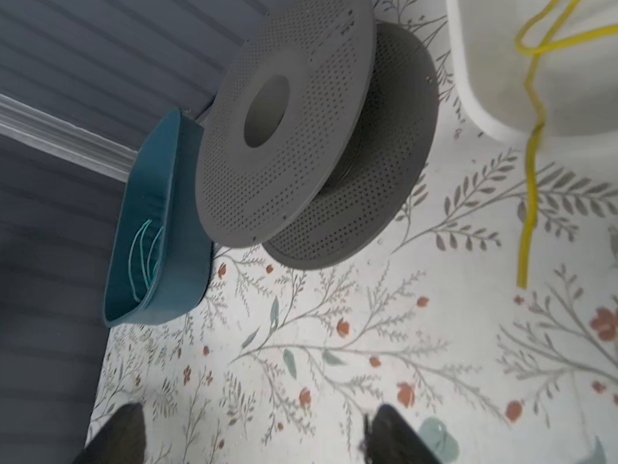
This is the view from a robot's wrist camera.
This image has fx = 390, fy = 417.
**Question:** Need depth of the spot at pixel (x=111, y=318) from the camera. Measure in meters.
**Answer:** 0.430 m

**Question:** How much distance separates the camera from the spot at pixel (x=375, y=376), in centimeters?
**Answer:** 23.8 cm

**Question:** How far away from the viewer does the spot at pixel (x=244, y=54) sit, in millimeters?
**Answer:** 334 mm

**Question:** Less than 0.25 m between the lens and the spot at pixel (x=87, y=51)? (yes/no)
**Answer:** no

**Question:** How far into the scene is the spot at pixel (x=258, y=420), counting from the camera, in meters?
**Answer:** 0.300 m

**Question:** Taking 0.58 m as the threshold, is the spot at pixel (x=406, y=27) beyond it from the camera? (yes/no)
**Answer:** no

